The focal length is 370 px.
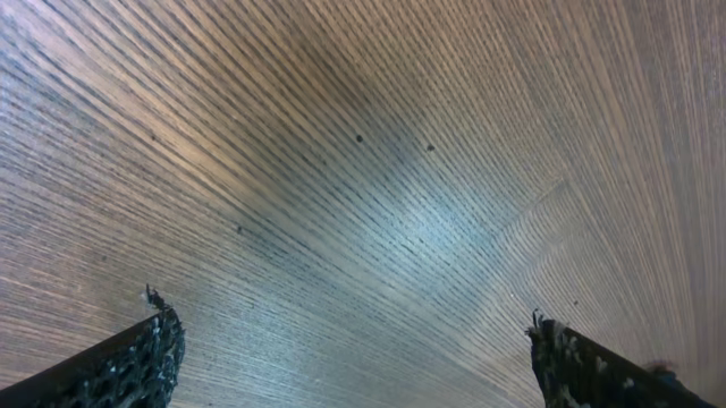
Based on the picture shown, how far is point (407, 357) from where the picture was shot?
0.636 feet

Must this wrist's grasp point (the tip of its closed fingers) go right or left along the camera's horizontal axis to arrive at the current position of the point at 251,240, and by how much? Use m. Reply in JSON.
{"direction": "left", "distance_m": 0.037}

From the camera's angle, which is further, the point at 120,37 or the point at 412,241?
the point at 412,241

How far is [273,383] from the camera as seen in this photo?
0.550 feet

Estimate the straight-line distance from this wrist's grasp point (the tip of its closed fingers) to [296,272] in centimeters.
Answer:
5.1

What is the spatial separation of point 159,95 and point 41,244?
55 mm

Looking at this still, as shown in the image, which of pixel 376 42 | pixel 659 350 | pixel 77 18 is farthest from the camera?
pixel 659 350

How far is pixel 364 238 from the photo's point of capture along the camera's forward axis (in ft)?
0.47

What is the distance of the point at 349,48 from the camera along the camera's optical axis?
104 mm

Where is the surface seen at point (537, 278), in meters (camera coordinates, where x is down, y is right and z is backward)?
(0.040, 0.094, -0.198)

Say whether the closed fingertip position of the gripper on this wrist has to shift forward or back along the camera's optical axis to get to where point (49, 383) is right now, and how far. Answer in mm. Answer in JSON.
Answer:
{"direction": "back", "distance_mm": 37}

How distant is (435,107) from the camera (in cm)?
12.3

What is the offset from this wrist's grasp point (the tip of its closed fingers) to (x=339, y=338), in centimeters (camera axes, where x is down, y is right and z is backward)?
(2.7, -1.0, -7.2)

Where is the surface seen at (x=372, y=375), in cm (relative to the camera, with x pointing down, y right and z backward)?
(8.9, 0.5, -19.1)

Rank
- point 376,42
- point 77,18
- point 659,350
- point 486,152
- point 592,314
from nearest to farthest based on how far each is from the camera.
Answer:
point 77,18, point 376,42, point 486,152, point 592,314, point 659,350

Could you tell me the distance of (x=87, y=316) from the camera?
0.12m

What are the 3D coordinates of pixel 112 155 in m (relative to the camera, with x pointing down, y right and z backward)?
(-0.013, -0.067, -0.097)

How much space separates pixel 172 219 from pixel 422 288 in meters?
0.11

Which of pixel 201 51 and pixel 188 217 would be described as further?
pixel 188 217

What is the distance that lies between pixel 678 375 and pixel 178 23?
0.54 m

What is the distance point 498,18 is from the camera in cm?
11.5

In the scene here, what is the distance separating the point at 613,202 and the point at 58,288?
23.4 centimetres

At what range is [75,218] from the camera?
0.10 metres

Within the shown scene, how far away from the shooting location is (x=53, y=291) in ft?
0.36

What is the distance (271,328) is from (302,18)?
114 millimetres

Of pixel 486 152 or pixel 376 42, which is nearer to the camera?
pixel 376 42

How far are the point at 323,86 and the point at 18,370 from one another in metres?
0.14
